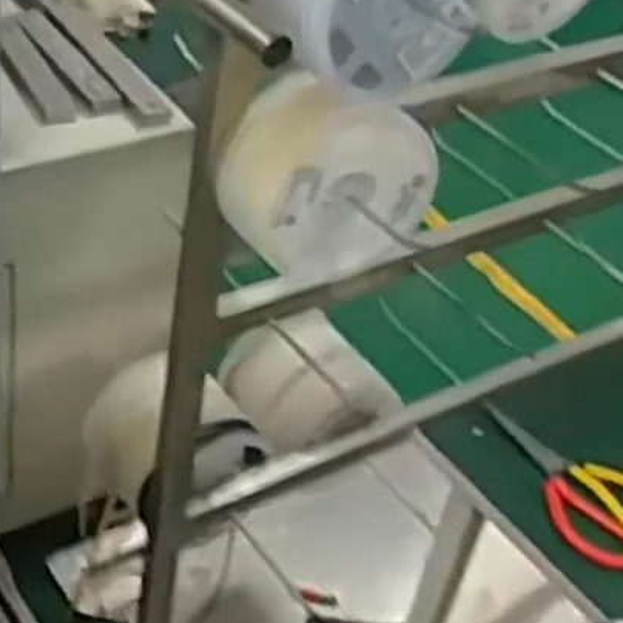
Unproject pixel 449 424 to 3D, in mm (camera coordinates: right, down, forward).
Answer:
(128, 105, 1163)

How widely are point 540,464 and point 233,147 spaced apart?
398mm

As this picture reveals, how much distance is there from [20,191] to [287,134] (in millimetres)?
609

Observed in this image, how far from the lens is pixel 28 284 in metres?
1.565

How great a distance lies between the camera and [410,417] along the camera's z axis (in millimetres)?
1538

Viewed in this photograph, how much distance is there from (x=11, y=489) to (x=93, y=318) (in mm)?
280

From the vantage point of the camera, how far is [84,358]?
63.98 inches

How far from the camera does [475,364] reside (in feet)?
5.588

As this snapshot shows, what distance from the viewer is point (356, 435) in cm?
154.0

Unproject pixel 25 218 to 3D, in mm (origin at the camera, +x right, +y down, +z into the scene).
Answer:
(-370, -120, 1520)

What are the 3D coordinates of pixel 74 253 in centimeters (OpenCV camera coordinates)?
(-31.2, -7.6, 156.2)

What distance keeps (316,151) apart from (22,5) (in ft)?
2.563

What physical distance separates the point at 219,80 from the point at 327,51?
0.125m

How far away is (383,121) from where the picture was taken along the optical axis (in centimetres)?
102.5

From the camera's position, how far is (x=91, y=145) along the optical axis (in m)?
1.482

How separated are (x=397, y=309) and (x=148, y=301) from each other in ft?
1.213

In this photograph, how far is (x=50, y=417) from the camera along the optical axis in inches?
64.85

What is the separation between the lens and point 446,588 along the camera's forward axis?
123.7 cm
